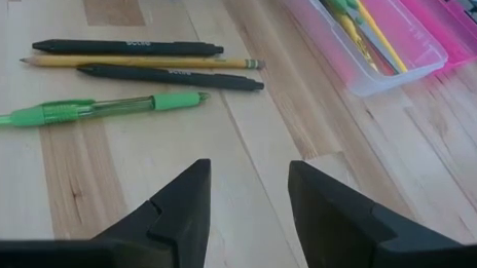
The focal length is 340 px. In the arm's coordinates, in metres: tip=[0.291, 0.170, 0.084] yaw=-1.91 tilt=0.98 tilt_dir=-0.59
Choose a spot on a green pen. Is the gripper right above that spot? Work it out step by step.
Green pen: at (65, 111)
Going straight down, the gripper lands at: (172, 241)
Offset right in the image: about -0.075 m
Offset up in the image: about 0.070 m
Image right, in the arm's axes = (cos(yaw), sin(yaw)) = (cos(-1.91), sin(-1.91)) = (-0.333, -0.943)
Image up, in the arm's axes = (-sin(yaw), cos(yaw)) = (0.943, -0.333)
Move = offset right * image right + offset up * image up = -0.075 * (-0.333, -0.943) + 0.070 * (0.943, -0.333) = (0.091, 0.047) m
Goal = tip + move = (0.291, 0.170) + (0.091, 0.047) = (0.382, 0.217) m
Distance to move = sqrt(0.091^2 + 0.047^2) = 0.102 m
Lined up (within 0.02 m)? 0.102 >= 0.02, so no
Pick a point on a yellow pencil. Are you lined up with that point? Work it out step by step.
Yellow pencil: at (41, 61)
Going straight down, the gripper lands at: (172, 241)
Offset right in the image: about -0.099 m
Offset up in the image: about 0.110 m
Image right, in the arm's axes = (cos(yaw), sin(yaw)) = (cos(-1.91), sin(-1.91)) = (-0.333, -0.943)
Image up, in the arm's axes = (-sin(yaw), cos(yaw)) = (0.943, -0.333)
Move = offset right * image right + offset up * image up = -0.099 * (-0.333, -0.943) + 0.110 * (0.943, -0.333) = (0.137, 0.057) m
Goal = tip + move = (0.291, 0.170) + (0.137, 0.057) = (0.428, 0.227) m
Distance to move = sqrt(0.137^2 + 0.057^2) = 0.148 m
Lined up (within 0.02 m)? 0.148 >= 0.02, so no
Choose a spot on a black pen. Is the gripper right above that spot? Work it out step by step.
Black pen: at (108, 71)
Going straight down, the gripper lands at: (172, 241)
Offset right in the image: about -0.056 m
Offset up in the image: about 0.112 m
Image right, in the arm's axes = (cos(yaw), sin(yaw)) = (cos(-1.91), sin(-1.91)) = (-0.333, -0.943)
Image up, in the arm's axes = (-sin(yaw), cos(yaw)) = (0.943, -0.333)
Move = offset right * image right + offset up * image up = -0.056 * (-0.333, -0.943) + 0.112 * (0.943, -0.333) = (0.124, 0.016) m
Goal = tip + move = (0.291, 0.170) + (0.124, 0.016) = (0.415, 0.186) m
Distance to move = sqrt(0.124^2 + 0.016^2) = 0.125 m
Lined up (within 0.02 m)? 0.125 >= 0.02, so no
